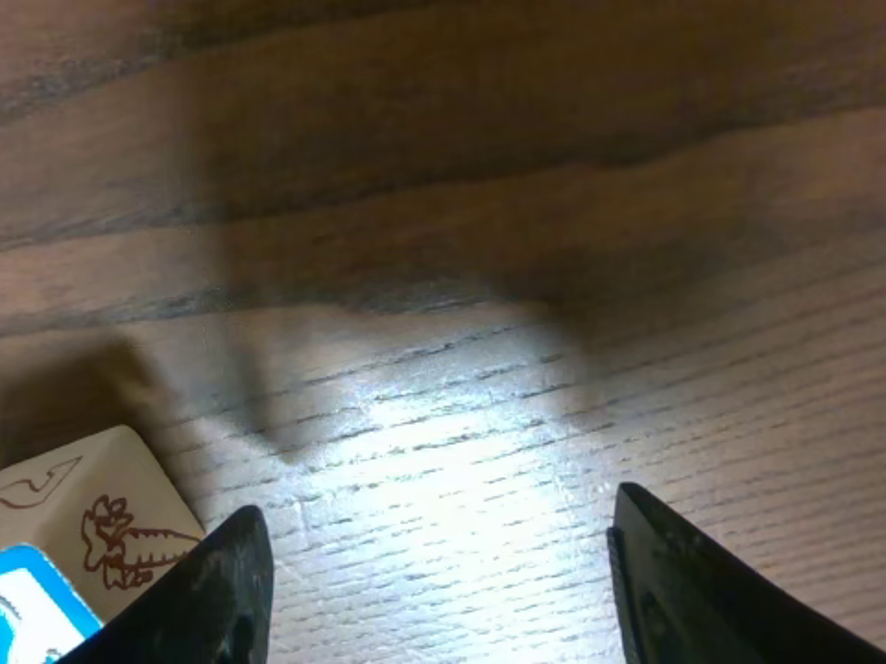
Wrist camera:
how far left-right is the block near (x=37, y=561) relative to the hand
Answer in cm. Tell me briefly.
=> Something like 5.2cm left.
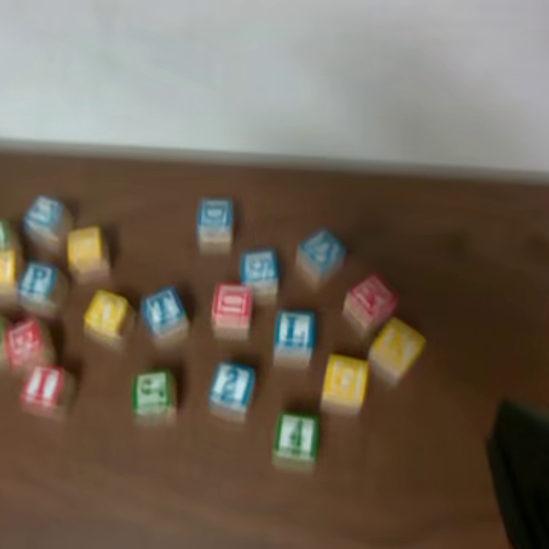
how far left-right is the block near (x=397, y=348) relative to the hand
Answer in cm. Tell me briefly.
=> Something like 13.3cm right.
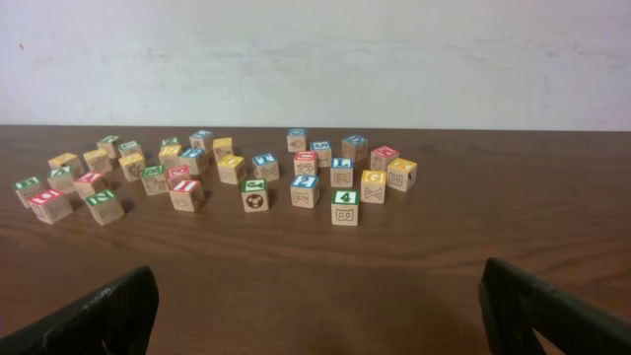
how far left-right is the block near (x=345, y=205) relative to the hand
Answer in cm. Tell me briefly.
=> Something like 3.6cm right.
